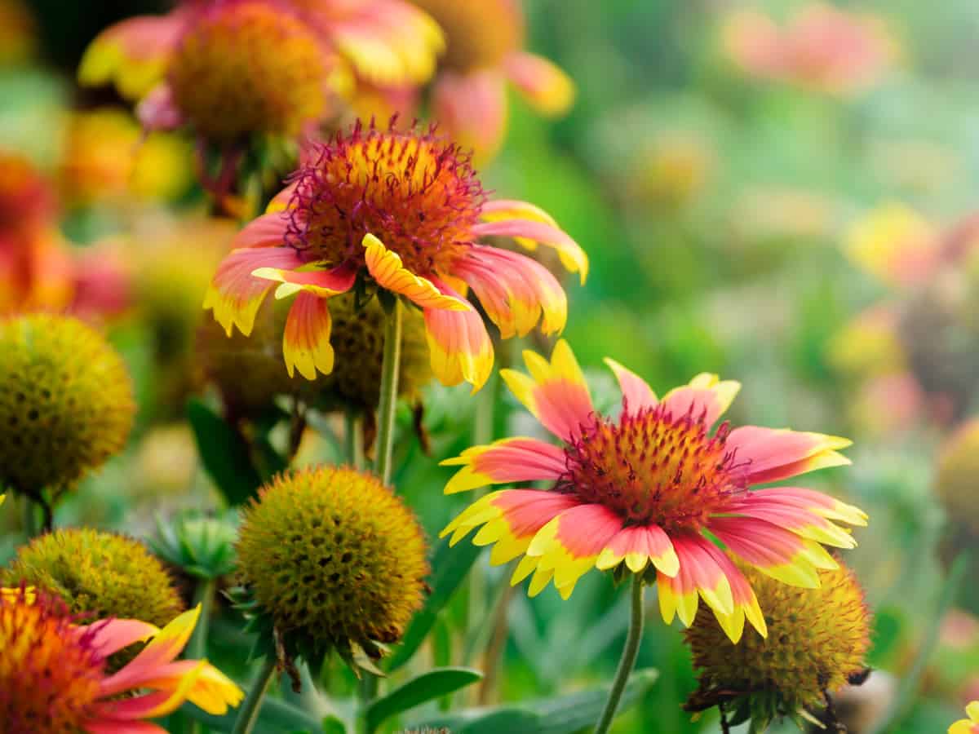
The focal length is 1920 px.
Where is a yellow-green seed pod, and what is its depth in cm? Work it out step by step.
Pixel: (333, 557)
Opposite edges: (250, 504), (415, 610)
Size in the image = √((415 - 250)² + (610 - 504)²) = 196 px
Actual size ≈ 3.0 cm
Depth = focal length · actual size / size in the image = 1920 · 3.0 / 196 = 29.4 cm
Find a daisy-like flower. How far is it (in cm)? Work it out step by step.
Pixel: (653, 493)
Opposite edges: (447, 460), (861, 524)
Size in the image = √((861 - 447)² + (524 - 460)²) = 419 px
Actual size ≈ 6.4 cm
Depth = focal length · actual size / size in the image = 1920 · 6.4 / 419 = 29.3 cm
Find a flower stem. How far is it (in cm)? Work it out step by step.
Pixel: (387, 395)
Opposite edges: (383, 483), (396, 298)
Size in the image = √((396 - 383)² + (483 - 298)²) = 185 px
Actual size ≈ 2.9 cm
Depth = focal length · actual size / size in the image = 1920 · 2.9 / 185 = 30.1 cm
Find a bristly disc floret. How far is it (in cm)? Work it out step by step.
Pixel: (385, 197)
Opposite edges: (293, 197), (483, 197)
Size in the image = 483 - 293 = 190 px
Actual size ≈ 3.0 cm
Depth = focal length · actual size / size in the image = 1920 · 3.0 / 190 = 30.3 cm
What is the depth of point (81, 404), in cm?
33.1
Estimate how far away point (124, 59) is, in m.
0.410
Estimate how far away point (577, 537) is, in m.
0.277
